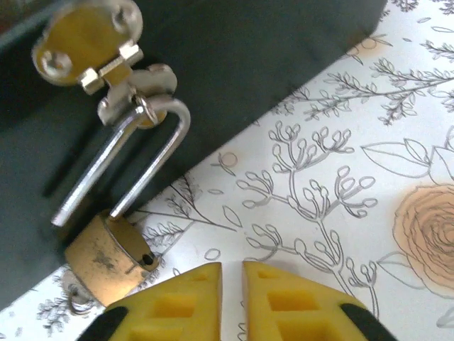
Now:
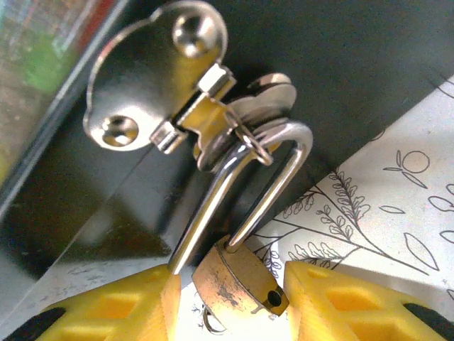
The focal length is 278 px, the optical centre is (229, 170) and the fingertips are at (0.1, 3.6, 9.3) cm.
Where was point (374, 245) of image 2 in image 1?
[204, 217]
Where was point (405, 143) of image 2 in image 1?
[223, 149]
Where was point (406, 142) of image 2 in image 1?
[224, 148]
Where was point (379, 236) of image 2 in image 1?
[207, 210]
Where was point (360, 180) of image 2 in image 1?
[195, 174]
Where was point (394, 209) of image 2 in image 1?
[217, 190]
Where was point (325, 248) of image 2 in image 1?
[171, 225]
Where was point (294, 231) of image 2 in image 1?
[148, 217]
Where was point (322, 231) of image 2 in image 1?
[168, 213]
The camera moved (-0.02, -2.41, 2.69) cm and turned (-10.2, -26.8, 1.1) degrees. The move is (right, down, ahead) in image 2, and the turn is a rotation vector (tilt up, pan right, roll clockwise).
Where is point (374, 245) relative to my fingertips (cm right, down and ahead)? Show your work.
In image 1: (204, 217)
Lens distortion: small
Without the rotation = (204, 217) rotated by (10.2, 26.8, -1.1) degrees = (340, 167)
Parallax in y = 167 - 245 = -78 px
Pixels from centre = 167 - 170 = -3 px
Depth = (focal length * move down - pixels from centre * move ahead) / parallax = (278 * (-2.41) - (-3) * 2.69) / (-78) = (-669.98 - (-8.07)) / (-78) = -661.91 / (-78) = 8.5 cm
Right of the camera = (x - centre x) * depth / focal length = (374 - 229) * 8.5 / 278 = 4.4 cm
Down from the camera = (y - centre y) * depth / focal length = (245 - 170) * 8.5 / 278 = 2.3 cm
Offset = (right, down, depth) - fingertips = (4.4, 2.3, 8.5) - (0.1, 3.6, 9.3) = (4.3, -1.3, -0.8) cm
If I closed now, would that point be between the fingertips? maybe
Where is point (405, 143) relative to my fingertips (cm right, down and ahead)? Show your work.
In image 1: (223, 149)
Lens distortion: small
Without the rotation = (223, 149) rotated by (10.2, 26.8, -1.1) degrees = (363, 91)
Parallax in y = 91 - 143 = -52 px
Pixels from centre = 91 - 170 = -79 px
Depth = (focal length * move down - pixels from centre * move ahead) / parallax = (278 * (-2.41) - (-79) * 2.69) / (-52) = (-669.98 - (-212.51)) / (-52) = -457.47 / (-52) = 8.8 cm
Right of the camera = (x - centre x) * depth / focal length = (405 - 229) * 8.8 / 278 = 5.6 cm
Down from the camera = (y - centre y) * depth / focal length = (143 - 170) * 8.8 / 278 = -0.9 cm
Offset = (right, down, depth) - fingertips = (5.6, -0.9, 8.8) - (0.1, 3.6, 9.3) = (5.5, -4.5, -0.5) cm
If I closed now, would that point be between the fingertips? no
